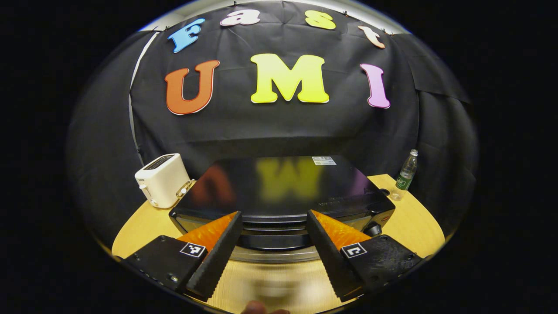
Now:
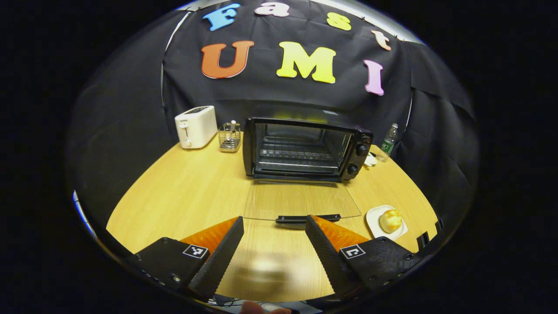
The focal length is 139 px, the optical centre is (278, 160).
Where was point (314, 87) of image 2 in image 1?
[303, 111]
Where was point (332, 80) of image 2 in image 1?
[325, 98]
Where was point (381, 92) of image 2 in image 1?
[387, 104]
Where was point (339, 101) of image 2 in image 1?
[337, 125]
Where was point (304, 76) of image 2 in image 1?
[287, 98]
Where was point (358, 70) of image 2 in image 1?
[356, 79]
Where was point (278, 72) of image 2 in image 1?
[253, 98]
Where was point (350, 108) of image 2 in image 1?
[352, 133]
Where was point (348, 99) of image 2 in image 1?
[349, 120]
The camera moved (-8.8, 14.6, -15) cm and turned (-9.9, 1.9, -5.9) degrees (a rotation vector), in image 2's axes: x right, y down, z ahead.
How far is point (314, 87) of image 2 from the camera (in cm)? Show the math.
In image 1: (303, 111)
Lens distortion: too large to triangulate
Depth: about 66.1 cm
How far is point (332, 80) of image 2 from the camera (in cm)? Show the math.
In image 1: (325, 98)
Lens distortion: too large to triangulate
Depth: about 63.9 cm
